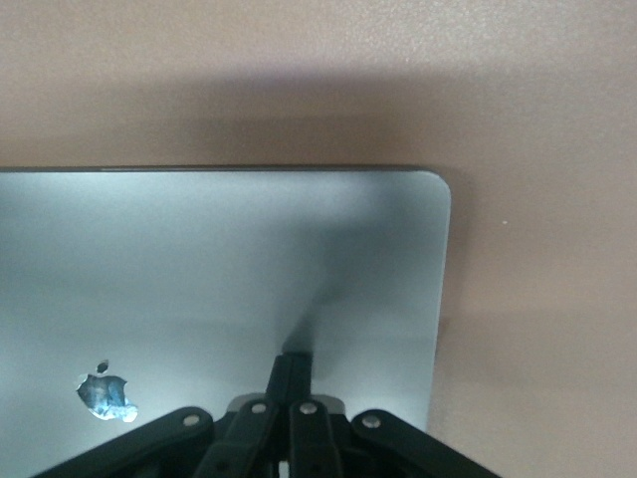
### What's the depth to the lid at column 220, row 259?
0.146 m

### What's the camera-distance offset of pixel column 515, row 317 beyond pixel column 233, row 73?
0.022 m

### Tell me the distance between the camera and pixel column 568, row 252.
0.136 m

### What depth would a depth sensor at the camera report for pixel column 136, row 294?
0.159 m

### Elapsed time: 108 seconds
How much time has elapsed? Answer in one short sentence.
108 seconds have elapsed.

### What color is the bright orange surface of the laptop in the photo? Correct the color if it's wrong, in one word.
Silver

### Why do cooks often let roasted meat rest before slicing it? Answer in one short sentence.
Resting helps the meat keep more of its juices when it is cut.

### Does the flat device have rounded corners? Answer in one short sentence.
Yes, the corner in view is rounded.

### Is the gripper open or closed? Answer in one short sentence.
The gripper looks closed, with its black fingers meeting at the tip.

